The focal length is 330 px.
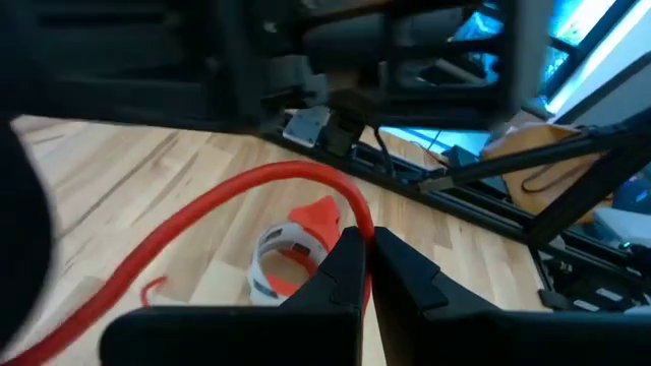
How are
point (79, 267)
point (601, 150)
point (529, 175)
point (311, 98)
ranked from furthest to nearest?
1. point (529, 175)
2. point (601, 150)
3. point (79, 267)
4. point (311, 98)

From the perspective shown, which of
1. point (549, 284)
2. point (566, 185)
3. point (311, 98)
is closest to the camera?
point (311, 98)

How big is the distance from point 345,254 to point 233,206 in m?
0.331

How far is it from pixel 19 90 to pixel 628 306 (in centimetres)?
80.8

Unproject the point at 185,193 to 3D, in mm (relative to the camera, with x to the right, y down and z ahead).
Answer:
(-165, 9, 379)

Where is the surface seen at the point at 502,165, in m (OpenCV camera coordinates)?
(0.248, -0.030, 0.466)

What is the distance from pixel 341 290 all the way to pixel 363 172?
45.1cm

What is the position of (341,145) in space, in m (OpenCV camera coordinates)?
(0.019, -0.060, 0.493)

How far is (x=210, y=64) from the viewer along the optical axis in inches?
3.12

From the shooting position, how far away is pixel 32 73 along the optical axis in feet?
0.217

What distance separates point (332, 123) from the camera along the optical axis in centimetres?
48.9

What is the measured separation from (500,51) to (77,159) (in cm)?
43.5

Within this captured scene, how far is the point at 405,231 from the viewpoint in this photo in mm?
465

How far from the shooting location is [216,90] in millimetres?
82

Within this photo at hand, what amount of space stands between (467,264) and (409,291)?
17.59 inches

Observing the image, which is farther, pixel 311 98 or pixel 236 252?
pixel 236 252

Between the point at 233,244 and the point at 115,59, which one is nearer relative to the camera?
the point at 115,59

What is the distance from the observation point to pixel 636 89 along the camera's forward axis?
1.070 m

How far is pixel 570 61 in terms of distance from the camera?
2.727 meters

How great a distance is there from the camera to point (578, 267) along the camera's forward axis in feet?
1.824

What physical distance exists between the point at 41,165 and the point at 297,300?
0.410 metres

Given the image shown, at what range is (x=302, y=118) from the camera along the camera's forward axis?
0.539 meters

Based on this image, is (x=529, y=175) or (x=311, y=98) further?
(x=529, y=175)
